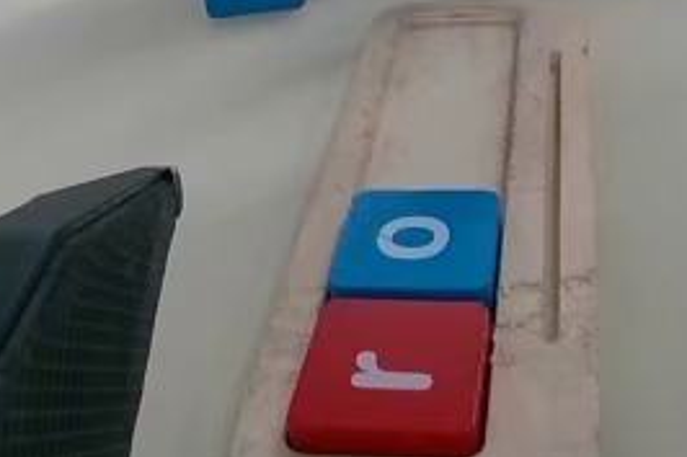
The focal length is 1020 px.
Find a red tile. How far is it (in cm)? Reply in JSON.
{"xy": [393, 375], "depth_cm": 16.2}
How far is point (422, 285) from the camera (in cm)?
17.9
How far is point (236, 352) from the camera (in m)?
0.18
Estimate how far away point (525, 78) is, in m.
0.24
